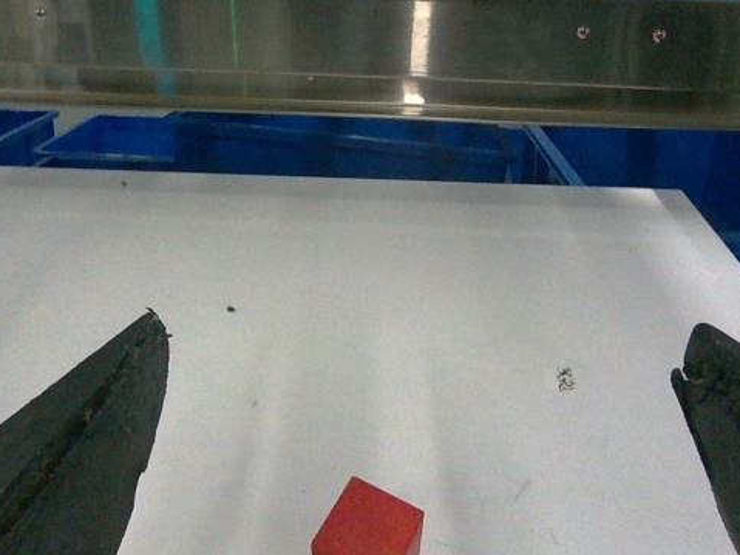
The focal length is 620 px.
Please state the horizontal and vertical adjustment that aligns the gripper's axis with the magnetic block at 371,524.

10 mm to the left; 170 mm down.

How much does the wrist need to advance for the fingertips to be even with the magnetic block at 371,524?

Roughly 75 mm.

